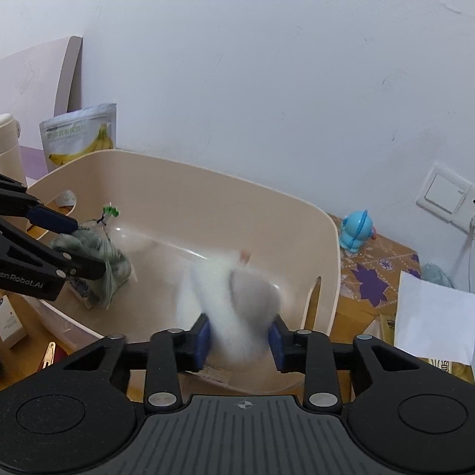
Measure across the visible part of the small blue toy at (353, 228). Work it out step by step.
True size: about 4.9 cm
Edges: (345, 217), (364, 242)
Apparent size = sqrt((364 - 345)^2 + (242 - 217)^2) = 31 px
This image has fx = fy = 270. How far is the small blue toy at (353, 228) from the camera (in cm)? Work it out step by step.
Depth = focal length * true size / apparent size = 270 * 4.9 / 31 = 42.7 cm
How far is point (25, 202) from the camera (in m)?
0.17
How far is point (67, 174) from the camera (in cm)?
25.5
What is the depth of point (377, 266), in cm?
41.1
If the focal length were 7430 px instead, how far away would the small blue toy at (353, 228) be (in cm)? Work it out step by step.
Depth = focal length * true size / apparent size = 7430 * 4.9 / 31 = 1174.4 cm
